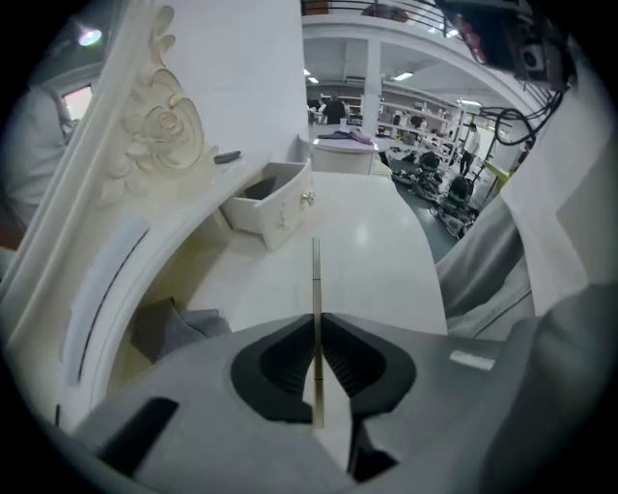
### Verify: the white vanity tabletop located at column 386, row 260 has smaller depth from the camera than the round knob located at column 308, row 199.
Yes

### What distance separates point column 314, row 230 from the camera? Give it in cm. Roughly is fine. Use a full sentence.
The distance from the camera to point column 314, row 230 is 23 cm.

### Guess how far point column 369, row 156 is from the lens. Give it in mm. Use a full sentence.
The camera sees point column 369, row 156 at a depth of 730 mm.

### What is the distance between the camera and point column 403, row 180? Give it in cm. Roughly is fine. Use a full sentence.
The distance from the camera to point column 403, row 180 is 183 cm.

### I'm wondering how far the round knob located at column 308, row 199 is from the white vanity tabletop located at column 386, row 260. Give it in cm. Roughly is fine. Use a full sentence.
In the real scene, the white vanity tabletop located at column 386, row 260 and the round knob located at column 308, row 199 are separated by 15 cm, point to point.

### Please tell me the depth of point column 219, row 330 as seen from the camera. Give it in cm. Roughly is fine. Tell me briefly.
Point column 219, row 330 is at a depth of 13 cm.

